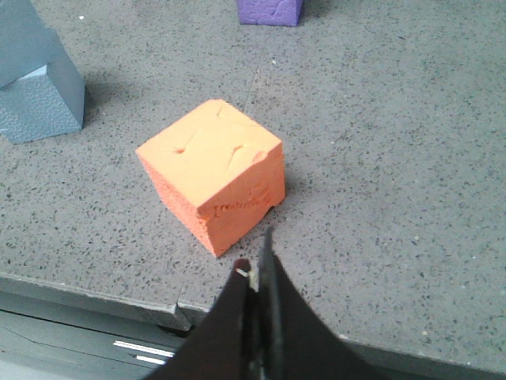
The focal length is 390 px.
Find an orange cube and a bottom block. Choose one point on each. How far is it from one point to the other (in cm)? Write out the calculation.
Orange cube: at (215, 166), depth ≈ 21.2 cm
Bottom block: at (43, 103), depth ≈ 29.9 cm
Gap across the image ≈ 14.8 cm
Depth gap = 29.9 - 21.2 = 8.7 cm
Distance = √(gap across the image² + depth gap²) = √(14.8² + 8.7²) = 17.2 cm
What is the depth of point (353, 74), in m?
0.34
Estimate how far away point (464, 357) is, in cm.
19.9
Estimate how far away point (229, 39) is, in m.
0.38
